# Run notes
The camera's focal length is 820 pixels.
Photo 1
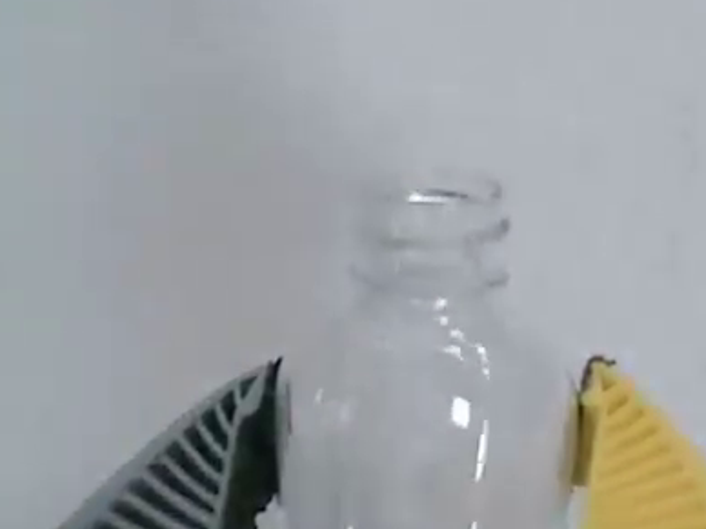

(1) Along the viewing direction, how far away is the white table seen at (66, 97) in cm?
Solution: 33.3
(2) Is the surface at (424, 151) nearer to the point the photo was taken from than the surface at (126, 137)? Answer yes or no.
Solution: yes
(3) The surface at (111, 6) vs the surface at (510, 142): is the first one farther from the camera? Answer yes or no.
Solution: yes
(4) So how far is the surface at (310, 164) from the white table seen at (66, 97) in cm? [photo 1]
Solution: 11.4
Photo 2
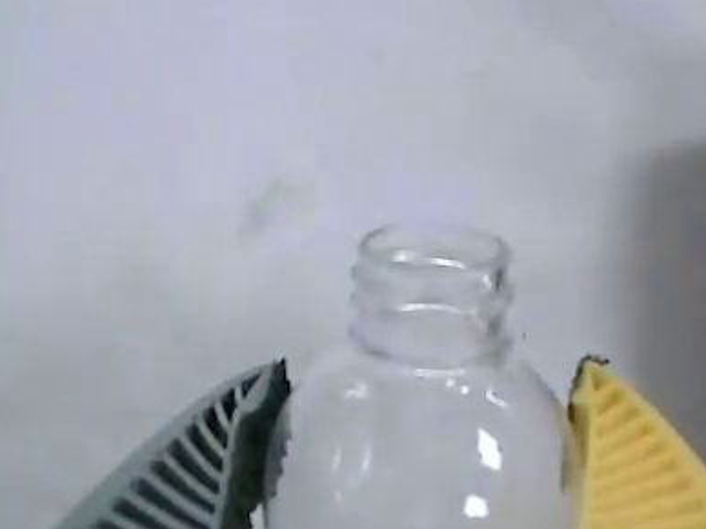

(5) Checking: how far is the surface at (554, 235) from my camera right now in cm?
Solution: 23.9
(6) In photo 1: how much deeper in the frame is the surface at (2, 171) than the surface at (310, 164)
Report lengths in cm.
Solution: 5.0
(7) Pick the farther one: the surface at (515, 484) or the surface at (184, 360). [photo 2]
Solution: surface at (184, 360)
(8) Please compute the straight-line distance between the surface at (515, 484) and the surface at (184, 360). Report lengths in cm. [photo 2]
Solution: 12.5
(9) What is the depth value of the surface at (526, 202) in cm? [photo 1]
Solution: 25.9
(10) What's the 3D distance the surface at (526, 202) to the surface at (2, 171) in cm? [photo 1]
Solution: 21.4
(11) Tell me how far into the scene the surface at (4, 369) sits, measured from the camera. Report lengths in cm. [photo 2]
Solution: 21.1
